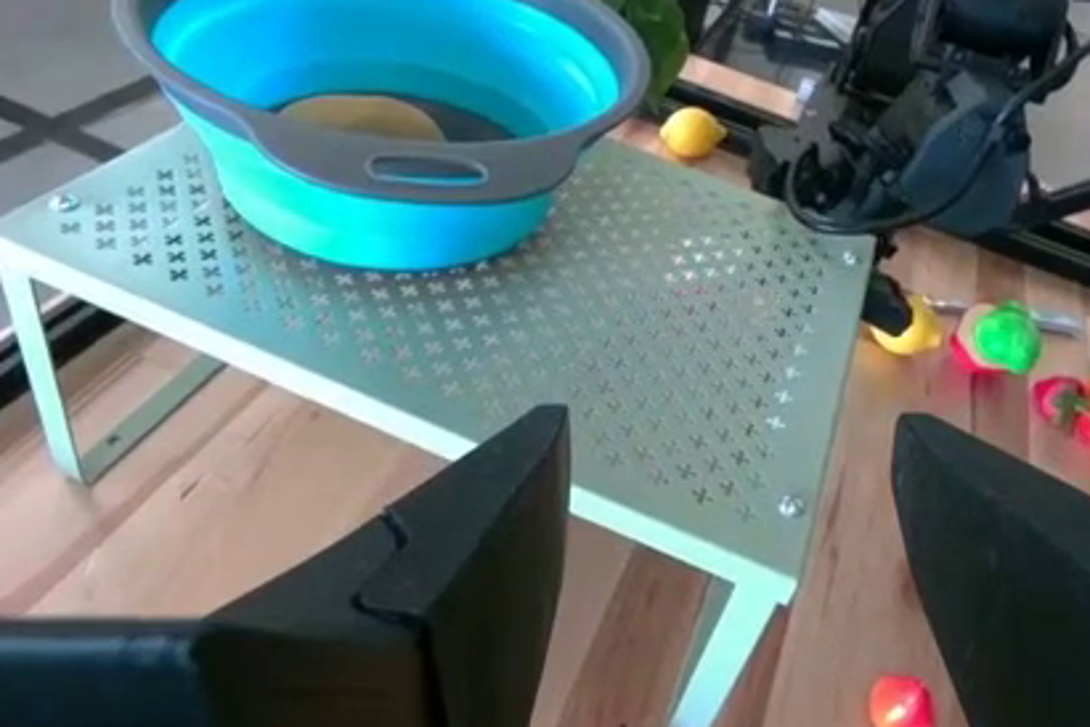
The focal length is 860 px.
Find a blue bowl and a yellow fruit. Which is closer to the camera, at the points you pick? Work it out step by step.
Blue bowl: at (271, 17), depth ~ 38.2 cm
Yellow fruit: at (690, 133), depth ~ 75.7 cm
Depths: 38.2 < 75.7
Closer to the camera: blue bowl
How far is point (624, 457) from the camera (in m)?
0.298
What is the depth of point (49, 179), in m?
1.823
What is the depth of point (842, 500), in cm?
51.5
